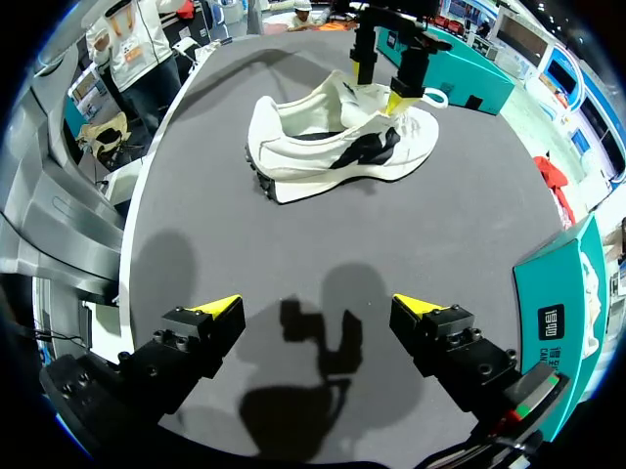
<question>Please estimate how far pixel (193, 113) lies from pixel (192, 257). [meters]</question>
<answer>0.342</answer>
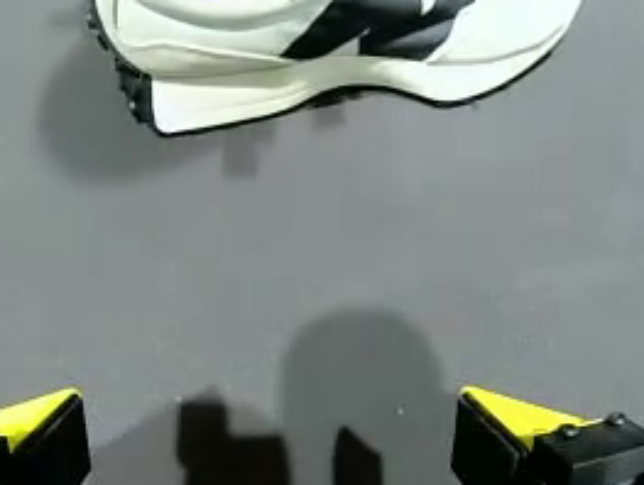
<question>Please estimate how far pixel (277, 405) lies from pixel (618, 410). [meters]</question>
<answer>0.176</answer>
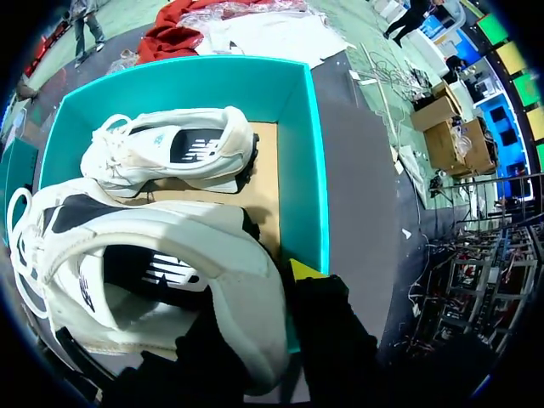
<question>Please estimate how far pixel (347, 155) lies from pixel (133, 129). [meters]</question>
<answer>0.346</answer>
